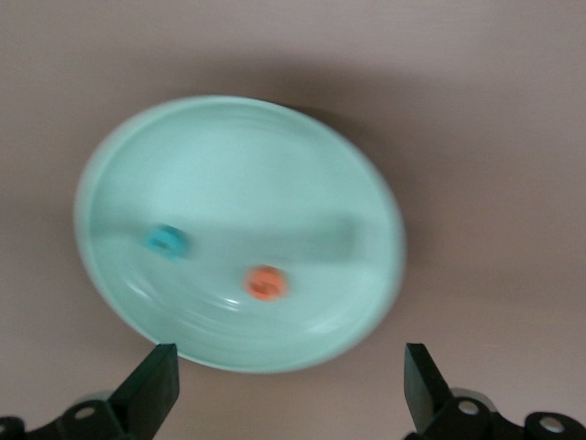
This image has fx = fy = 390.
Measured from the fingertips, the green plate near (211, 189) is 12.1cm away.
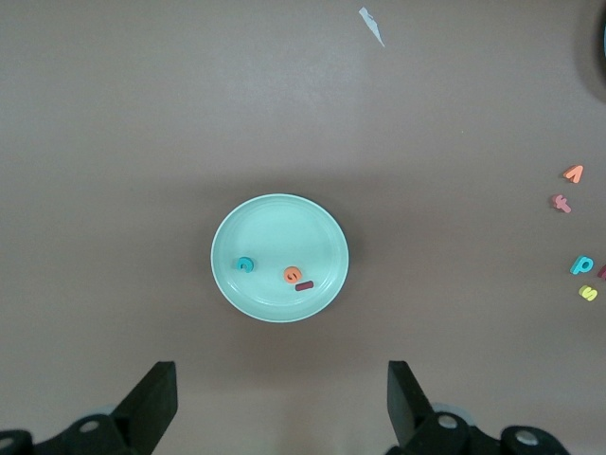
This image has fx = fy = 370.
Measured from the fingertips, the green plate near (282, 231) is 37.8cm away.
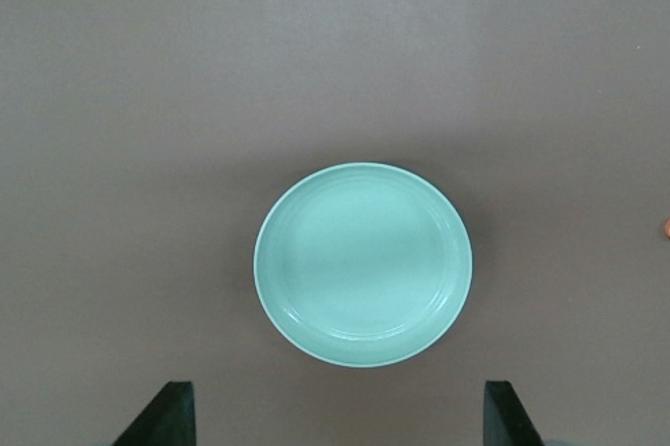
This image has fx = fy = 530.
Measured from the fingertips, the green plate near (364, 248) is 32.7cm away.
